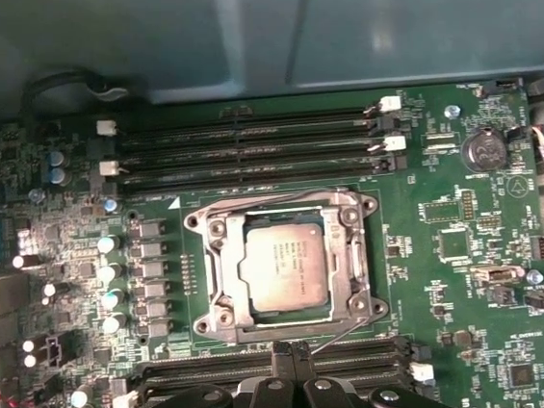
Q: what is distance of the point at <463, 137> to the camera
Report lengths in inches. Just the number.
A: 8.3
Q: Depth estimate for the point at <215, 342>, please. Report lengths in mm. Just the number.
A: 200
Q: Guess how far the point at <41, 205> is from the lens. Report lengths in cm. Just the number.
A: 20.0
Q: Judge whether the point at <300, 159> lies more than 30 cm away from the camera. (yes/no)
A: no
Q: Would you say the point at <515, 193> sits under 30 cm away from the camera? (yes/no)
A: yes
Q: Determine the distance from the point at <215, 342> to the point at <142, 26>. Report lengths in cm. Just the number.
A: 15.2
